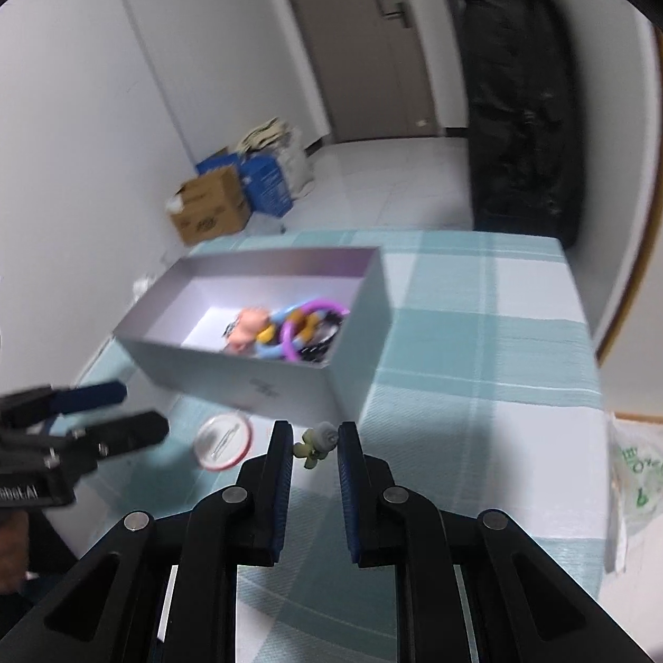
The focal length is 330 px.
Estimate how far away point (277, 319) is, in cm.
24.5
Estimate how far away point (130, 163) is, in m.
0.928
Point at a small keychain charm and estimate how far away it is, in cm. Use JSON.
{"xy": [318, 441], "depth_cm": 11.8}
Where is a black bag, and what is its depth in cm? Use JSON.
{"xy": [526, 140], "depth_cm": 26.9}
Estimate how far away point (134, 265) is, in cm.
105.4
